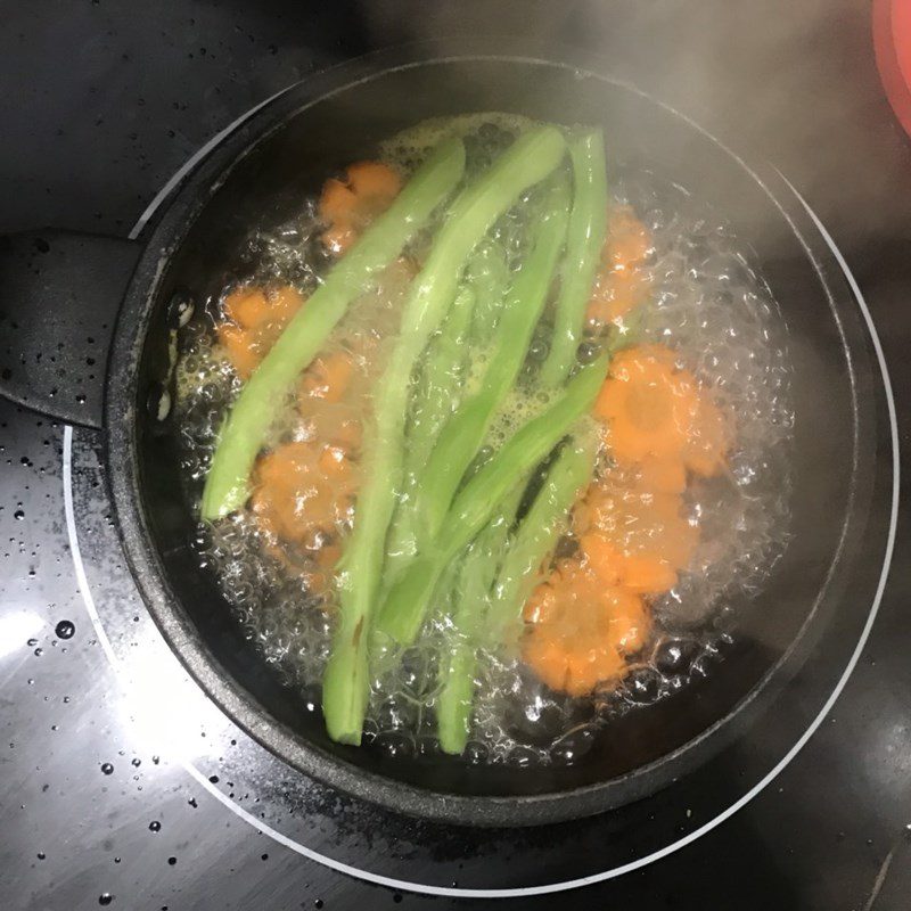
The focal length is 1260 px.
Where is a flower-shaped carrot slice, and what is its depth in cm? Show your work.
Location: (581, 630)
Edges: (547, 683), (608, 588)
Size in pixels = √((608 − 547)² + (683 − 588)²) = 113 px
Physical size ≈ 3.0 cm
Depth = focal length × physical size ÷ size in pixels = 1260 × 3.0 ÷ 113 = 33.5 cm
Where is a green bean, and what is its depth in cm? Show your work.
Location: (395, 408)
Edges: (331, 736), (523, 134)
Size in pixels = √((523 − 331)² + (736 − 134)²) = 632 px
Physical size ≈ 16.2 cm
Depth = focal length × physical size ÷ size in pixels = 1260 × 16.2 ÷ 632 = 32.3 cm
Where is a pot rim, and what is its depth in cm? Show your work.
Location: (150, 558)
Edges: (241, 125), (520, 820)
Size in pixels = √((520 − 241)² + (820 − 125)²) = 749 px
Physical size ≈ 17.6 cm
Depth = focal length × physical size ÷ size in pixels = 1260 × 17.6 ÷ 749 = 29.6 cm
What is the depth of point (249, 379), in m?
0.33
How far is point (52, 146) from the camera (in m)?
0.34
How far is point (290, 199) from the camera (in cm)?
34.3
